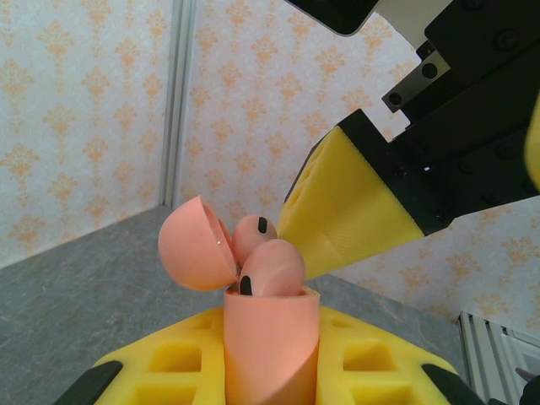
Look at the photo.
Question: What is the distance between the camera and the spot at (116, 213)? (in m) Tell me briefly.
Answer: The camera sees the spot at (116, 213) at a depth of 0.752 meters.

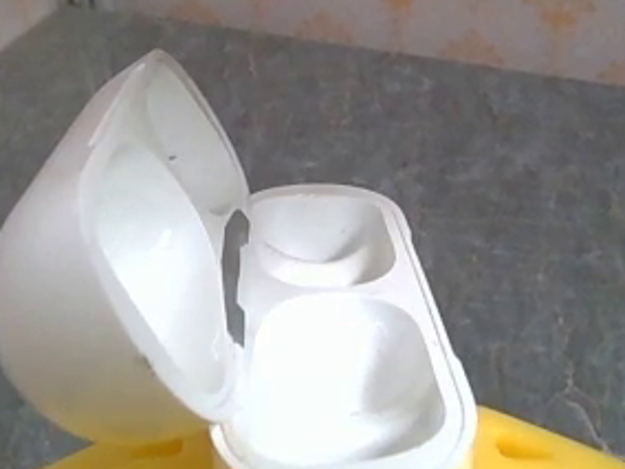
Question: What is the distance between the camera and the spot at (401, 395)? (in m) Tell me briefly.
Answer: The camera sees the spot at (401, 395) at a depth of 0.069 meters.

